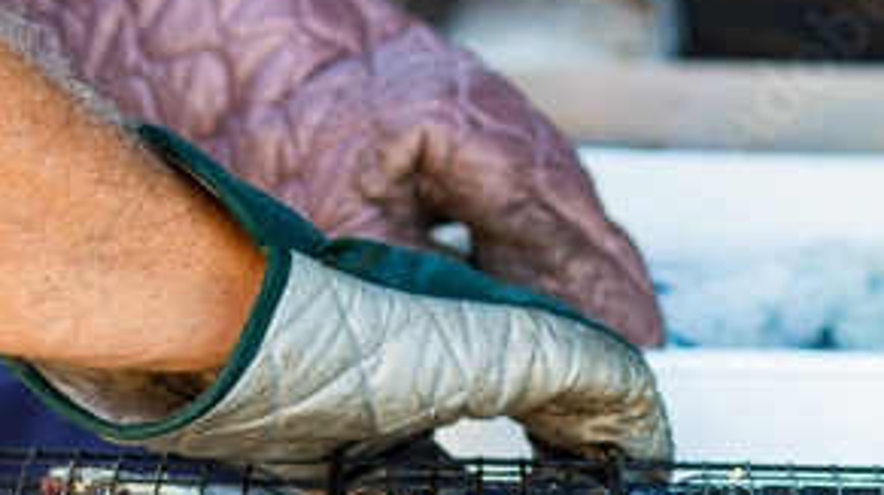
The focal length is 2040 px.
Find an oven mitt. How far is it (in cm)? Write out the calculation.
Position in the image: (372, 356)
Edge pixels: (13, 362), (651, 375)
Apparent size = √((651 - 13)² + (375 - 362)²) = 638 px
Real size ≈ 22.5 cm
Distance from the camera = focal length · real size / apparent size = 2040 · 22.5 / 638 = 71.9 cm
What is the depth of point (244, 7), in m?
0.949
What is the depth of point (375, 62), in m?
0.945
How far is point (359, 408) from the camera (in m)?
0.721
